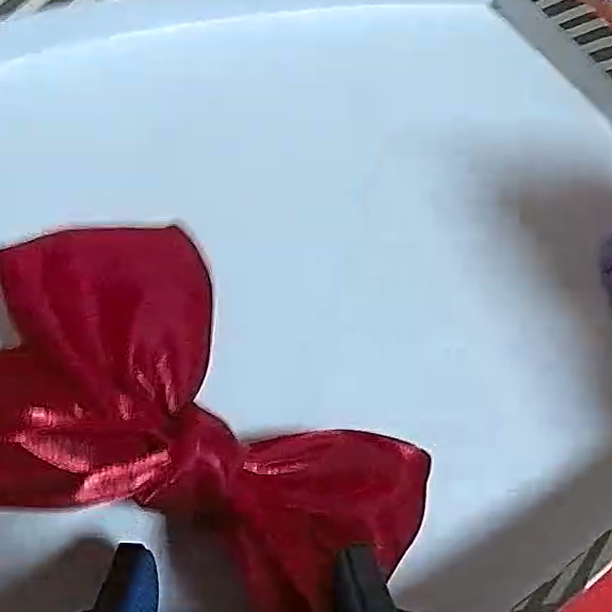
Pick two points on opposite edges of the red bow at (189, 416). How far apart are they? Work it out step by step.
Physical size ≈ 9.3 cm
Edges: (21, 344), (421, 517)
Size in the image = √((421 - 21)² + (517 - 344)²) = 436 px
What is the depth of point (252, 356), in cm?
16.3
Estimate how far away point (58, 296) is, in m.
0.134
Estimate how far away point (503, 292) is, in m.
0.190
